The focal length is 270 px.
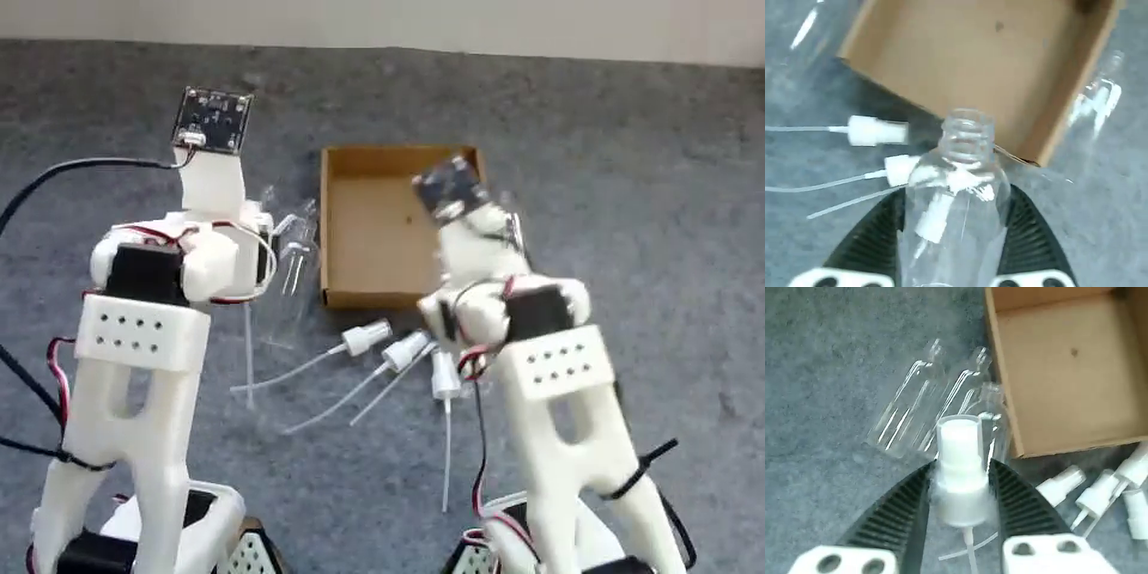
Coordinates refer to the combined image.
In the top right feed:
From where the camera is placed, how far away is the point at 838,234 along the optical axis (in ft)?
0.68

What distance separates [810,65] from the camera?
8.32 inches

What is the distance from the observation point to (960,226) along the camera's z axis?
117mm

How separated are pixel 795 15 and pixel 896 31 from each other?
0.260ft

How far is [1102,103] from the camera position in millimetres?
233

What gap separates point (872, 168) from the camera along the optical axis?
0.698 feet

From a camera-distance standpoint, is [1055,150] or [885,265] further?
[1055,150]

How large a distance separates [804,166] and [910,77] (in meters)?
0.11

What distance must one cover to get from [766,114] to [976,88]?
16.4 centimetres

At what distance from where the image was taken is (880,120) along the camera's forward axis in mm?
203

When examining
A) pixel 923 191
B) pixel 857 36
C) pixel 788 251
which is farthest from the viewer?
pixel 788 251

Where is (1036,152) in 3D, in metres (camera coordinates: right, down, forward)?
(0.052, 0.006, 0.190)

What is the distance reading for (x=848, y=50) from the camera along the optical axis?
0.568ft

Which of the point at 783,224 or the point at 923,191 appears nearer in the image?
the point at 923,191

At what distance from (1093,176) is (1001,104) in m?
0.10

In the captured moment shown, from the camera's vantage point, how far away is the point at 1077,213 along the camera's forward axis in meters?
0.23

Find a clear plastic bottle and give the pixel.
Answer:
(958, 173)

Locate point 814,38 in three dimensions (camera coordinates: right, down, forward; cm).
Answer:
(-11.7, -8.3, 21.2)
